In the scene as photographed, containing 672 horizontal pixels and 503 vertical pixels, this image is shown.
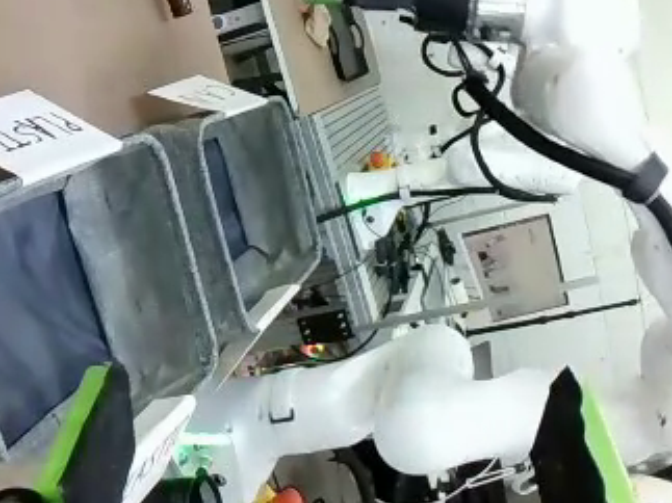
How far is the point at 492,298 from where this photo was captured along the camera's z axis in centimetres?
302.4

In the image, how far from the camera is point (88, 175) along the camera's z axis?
2.069ft

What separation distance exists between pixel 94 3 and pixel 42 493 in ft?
2.402

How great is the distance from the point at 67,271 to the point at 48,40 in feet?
0.729

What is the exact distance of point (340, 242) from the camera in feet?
6.686

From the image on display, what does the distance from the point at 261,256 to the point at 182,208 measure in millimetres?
297

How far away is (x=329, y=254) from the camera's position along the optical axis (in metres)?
2.067

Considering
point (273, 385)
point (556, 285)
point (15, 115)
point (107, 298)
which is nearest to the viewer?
point (15, 115)

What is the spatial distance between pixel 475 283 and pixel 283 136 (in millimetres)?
2157

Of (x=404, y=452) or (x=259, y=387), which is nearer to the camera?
(x=404, y=452)

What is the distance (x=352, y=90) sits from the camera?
2.311m

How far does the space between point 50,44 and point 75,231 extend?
0.184m

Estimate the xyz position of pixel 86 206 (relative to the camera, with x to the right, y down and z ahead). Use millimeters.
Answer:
(-219, -38, 637)

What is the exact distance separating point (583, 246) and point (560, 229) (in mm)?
131

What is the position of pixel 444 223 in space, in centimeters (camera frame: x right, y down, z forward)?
(42.1, -10.7, 291.7)

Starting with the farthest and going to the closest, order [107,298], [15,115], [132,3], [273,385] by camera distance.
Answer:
1. [273,385]
2. [132,3]
3. [107,298]
4. [15,115]

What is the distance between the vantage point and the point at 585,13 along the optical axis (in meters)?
0.682

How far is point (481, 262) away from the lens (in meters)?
2.952

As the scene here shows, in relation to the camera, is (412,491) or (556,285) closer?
(412,491)

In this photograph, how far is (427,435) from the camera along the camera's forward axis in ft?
2.837

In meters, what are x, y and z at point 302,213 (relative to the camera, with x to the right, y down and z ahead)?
(-0.043, -0.050, 0.983)

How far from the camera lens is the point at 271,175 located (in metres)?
0.972

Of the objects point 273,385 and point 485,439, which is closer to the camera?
point 485,439
